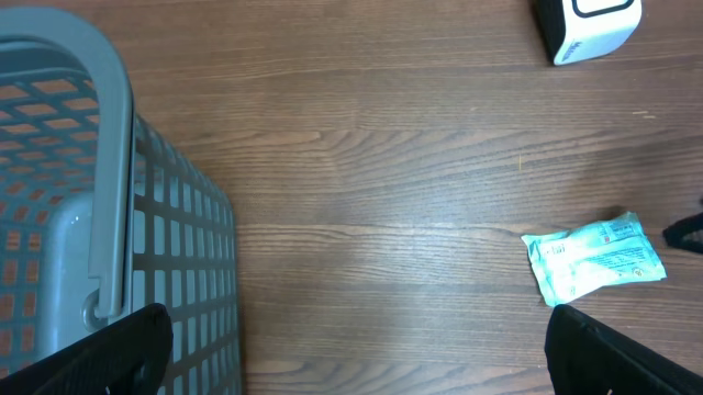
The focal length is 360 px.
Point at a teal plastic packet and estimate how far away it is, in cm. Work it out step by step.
Pixel: (591, 257)
Endpoints: (586, 226), (601, 287)
Size in the image = √((601 - 586)² + (287 - 226)²) = 63 px
True size ≈ 7.0 cm
Depth = focal length · true size / size in the image = 360 · 7.0 / 63 = 40.0 cm
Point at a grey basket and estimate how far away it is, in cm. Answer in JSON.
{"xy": [118, 219], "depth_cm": 16.7}
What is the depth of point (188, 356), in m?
0.262
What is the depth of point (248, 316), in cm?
43.2
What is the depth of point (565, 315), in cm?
8.4
